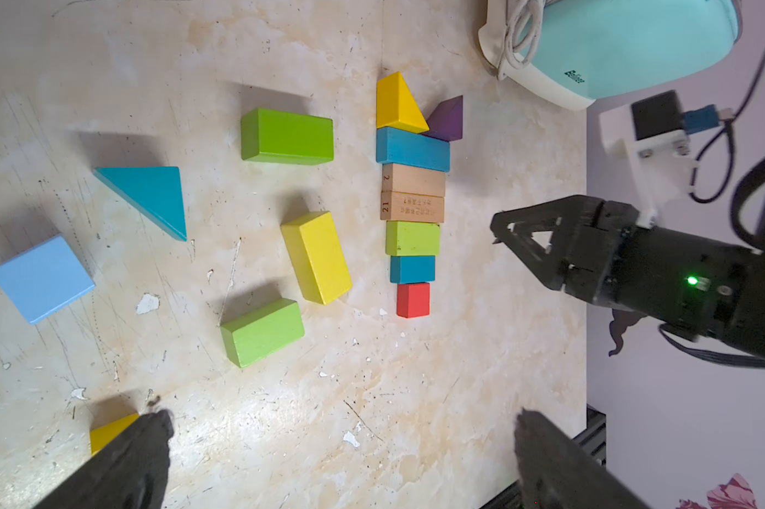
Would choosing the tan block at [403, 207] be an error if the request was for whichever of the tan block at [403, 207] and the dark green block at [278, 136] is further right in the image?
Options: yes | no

no

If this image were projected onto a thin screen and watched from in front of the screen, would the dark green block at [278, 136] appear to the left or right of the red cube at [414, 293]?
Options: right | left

left

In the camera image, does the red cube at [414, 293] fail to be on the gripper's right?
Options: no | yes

no

